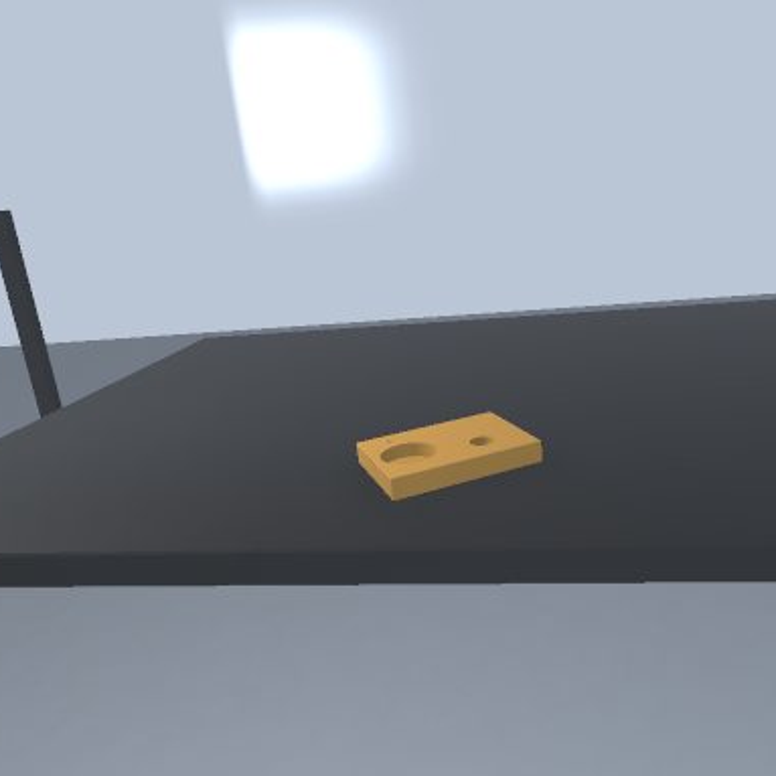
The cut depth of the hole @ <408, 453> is 13 mm.
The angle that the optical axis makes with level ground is 16°.
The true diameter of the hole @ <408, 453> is 50 mm.
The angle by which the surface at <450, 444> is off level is 0°.
